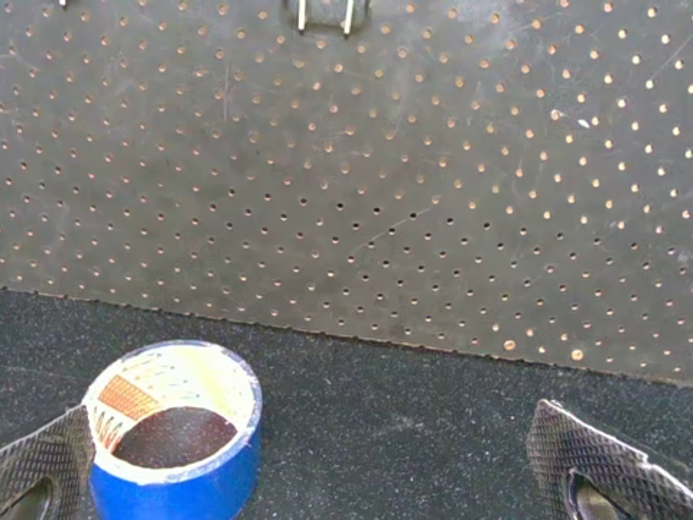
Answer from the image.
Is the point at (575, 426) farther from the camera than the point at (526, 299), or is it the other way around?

That would be the point at (526, 299).

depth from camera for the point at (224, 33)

Somewhere near 12.1 inches.

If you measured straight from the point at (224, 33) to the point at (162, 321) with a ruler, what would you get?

Around 8.5 inches, point to point.

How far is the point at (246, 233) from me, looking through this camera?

Roughly 14.0 inches.

